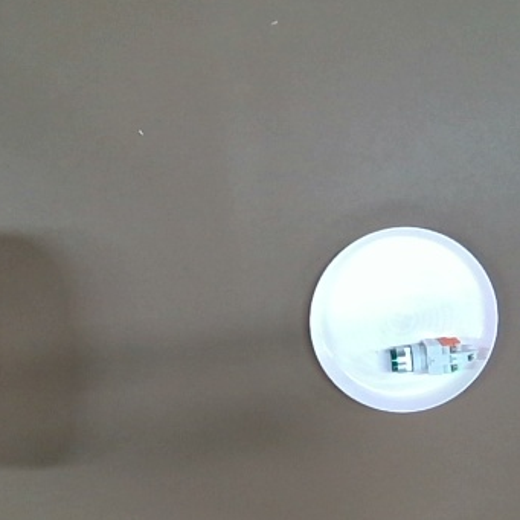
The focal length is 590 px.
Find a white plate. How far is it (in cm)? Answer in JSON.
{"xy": [404, 285], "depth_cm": 59.3}
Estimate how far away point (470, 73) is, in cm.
56.3
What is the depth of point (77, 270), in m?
0.612
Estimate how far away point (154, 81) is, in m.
0.579
